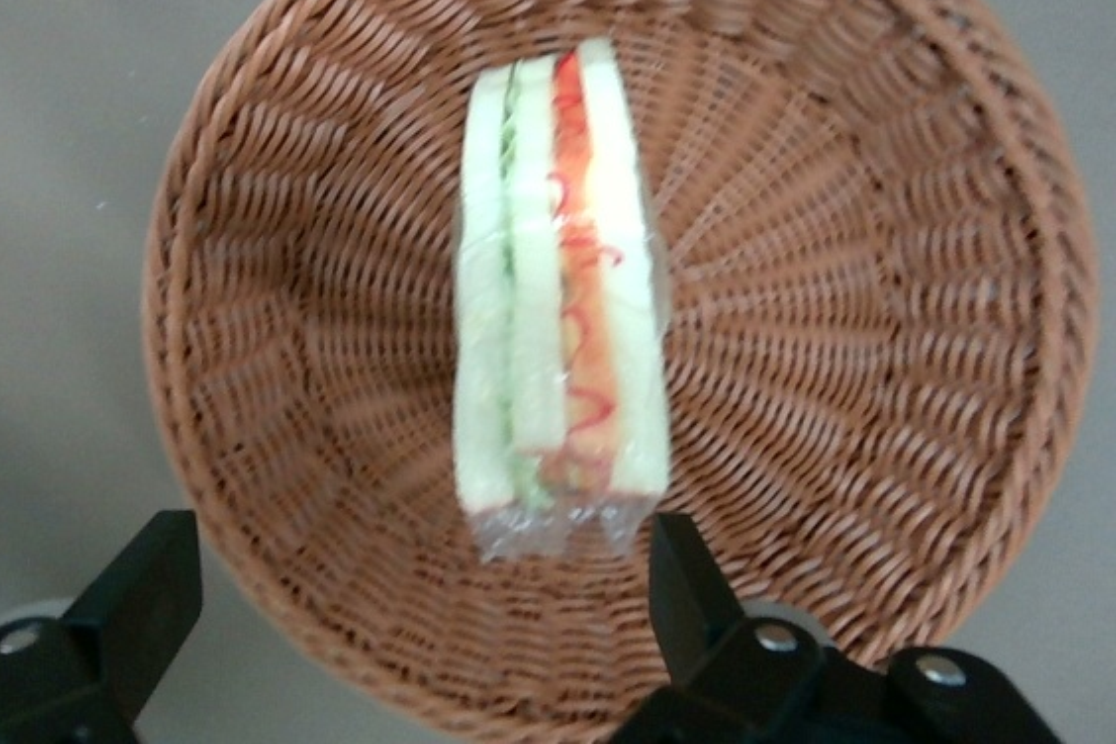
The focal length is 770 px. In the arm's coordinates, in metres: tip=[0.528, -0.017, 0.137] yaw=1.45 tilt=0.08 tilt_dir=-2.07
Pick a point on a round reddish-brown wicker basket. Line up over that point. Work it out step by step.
Round reddish-brown wicker basket: pixel (871, 208)
Where the gripper would land: (482, 365)
Error right in the picture ~ 0.140 m
Error up in the picture ~ 0.060 m
Picture right, in the arm's axes = (cos(yaw), sin(yaw)) = (cos(1.45), sin(1.45)) = (0.121, 0.993)
Picture up, in the arm's axes = (-sin(yaw), cos(yaw)) = (-0.993, 0.121)
Move = error right * picture right + error up * picture up = 0.140 * (0.121, 0.993) + 0.060 * (-0.993, 0.121) = (-0.043, 0.146) m
New position = tip + move = (0.528, -0.017) + (-0.043, 0.146) = (0.485, 0.129) m
Distance to move = sqrt((-0.043)**2 + 0.146**2) = 0.152 m
Lined up already (within 0.02 m)? 0.152 >= 0.02, so no
